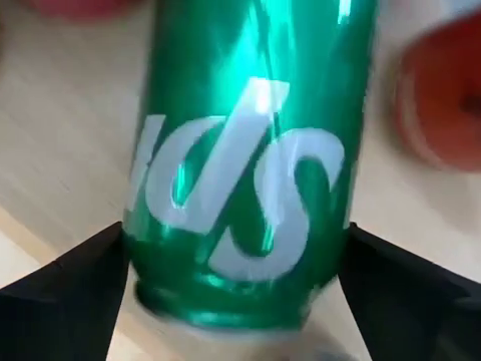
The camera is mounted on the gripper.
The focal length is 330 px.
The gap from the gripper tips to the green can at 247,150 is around 46 mm.
